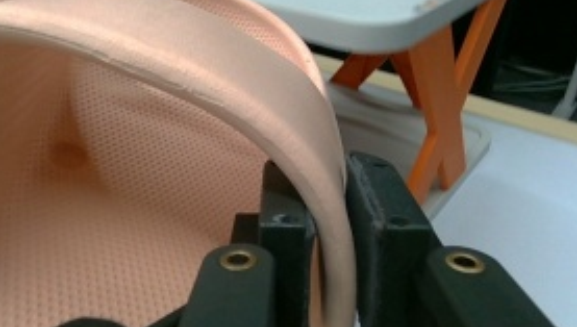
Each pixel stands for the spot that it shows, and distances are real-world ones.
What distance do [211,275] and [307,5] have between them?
169 millimetres

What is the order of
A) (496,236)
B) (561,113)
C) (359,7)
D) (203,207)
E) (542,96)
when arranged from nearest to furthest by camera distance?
(203,207), (359,7), (496,236), (561,113), (542,96)

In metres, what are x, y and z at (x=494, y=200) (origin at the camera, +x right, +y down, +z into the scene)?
(0.165, 0.030, 0.367)

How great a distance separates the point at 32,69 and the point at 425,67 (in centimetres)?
18.4

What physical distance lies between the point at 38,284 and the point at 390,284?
4.07 inches

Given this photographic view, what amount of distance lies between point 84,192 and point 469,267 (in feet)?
0.442

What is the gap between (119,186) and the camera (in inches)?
6.36

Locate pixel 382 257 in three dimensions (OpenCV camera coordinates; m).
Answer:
(0.015, 0.015, 0.074)

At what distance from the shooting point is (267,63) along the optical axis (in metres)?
0.093

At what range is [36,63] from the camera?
0.400ft

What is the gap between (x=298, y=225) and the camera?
74 mm

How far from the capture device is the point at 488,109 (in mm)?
539

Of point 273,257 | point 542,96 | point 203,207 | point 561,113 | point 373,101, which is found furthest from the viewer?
point 542,96

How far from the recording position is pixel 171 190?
160mm

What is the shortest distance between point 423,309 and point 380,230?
1.4 cm

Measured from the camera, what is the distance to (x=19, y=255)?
0.424 ft

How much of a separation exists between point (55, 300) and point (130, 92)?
6.8 cm

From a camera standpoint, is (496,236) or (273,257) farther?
(496,236)

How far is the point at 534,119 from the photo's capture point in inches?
20.51

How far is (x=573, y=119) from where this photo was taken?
1831 millimetres

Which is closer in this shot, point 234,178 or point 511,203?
point 234,178

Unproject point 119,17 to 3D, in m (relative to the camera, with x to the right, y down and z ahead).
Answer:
(-0.029, -0.025, 0.077)

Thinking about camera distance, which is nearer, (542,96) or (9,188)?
(9,188)
